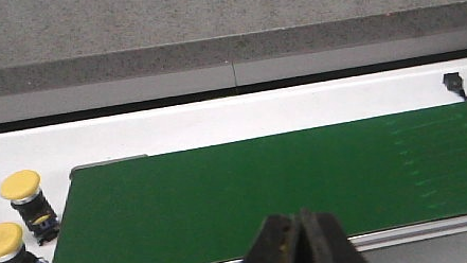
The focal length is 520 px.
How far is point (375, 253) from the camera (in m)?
0.504
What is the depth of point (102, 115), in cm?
71.8
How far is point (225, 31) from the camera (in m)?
0.669
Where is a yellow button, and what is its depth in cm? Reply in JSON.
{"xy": [21, 185], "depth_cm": 51.3}
